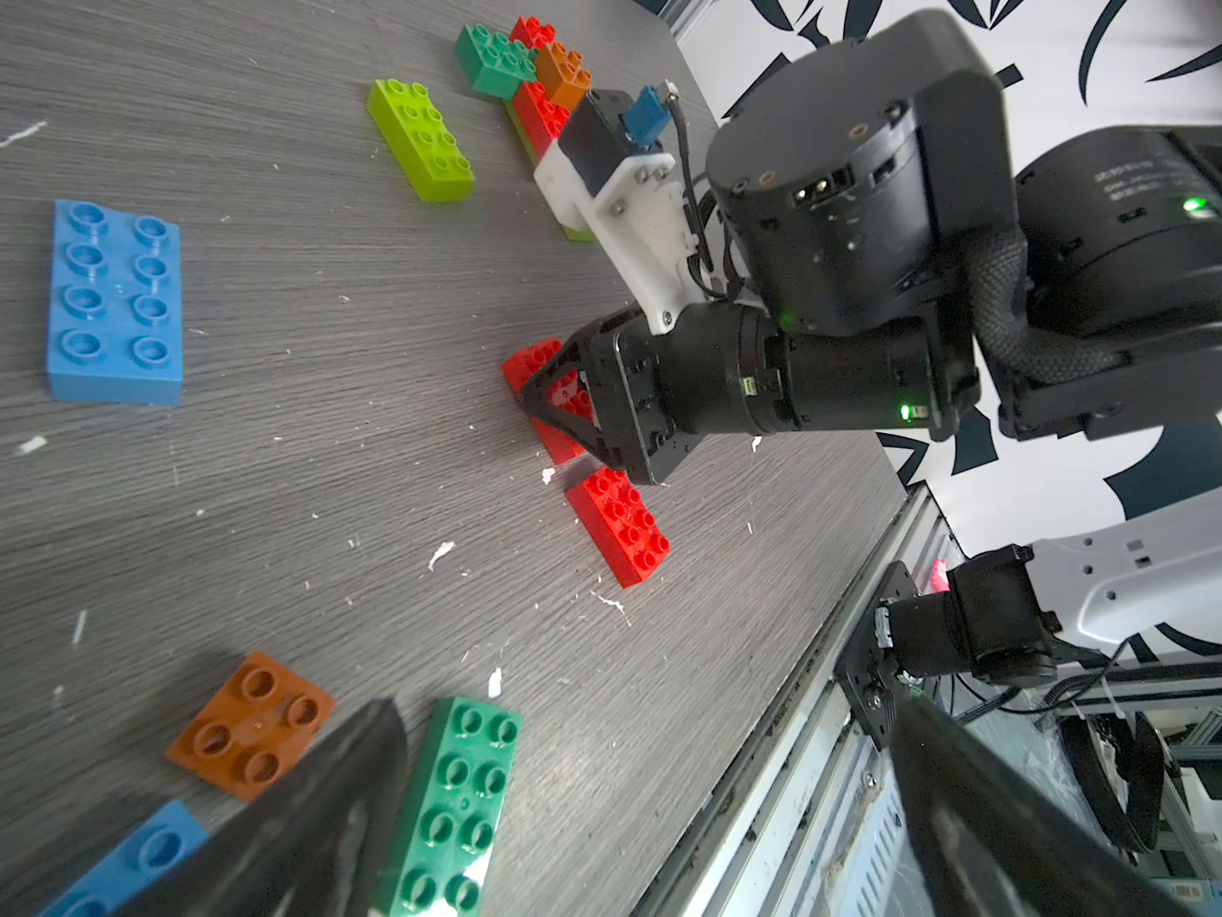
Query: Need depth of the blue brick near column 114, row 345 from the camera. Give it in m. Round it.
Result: about 0.17 m
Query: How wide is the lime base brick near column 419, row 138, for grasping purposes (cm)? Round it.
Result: about 4 cm
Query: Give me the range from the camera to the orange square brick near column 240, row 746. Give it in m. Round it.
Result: about 0.15 m
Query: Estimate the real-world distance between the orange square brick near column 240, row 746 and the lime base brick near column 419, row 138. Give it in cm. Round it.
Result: about 29 cm
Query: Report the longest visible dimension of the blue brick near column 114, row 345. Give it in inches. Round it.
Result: about 3 in
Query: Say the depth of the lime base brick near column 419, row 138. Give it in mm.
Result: about 298 mm
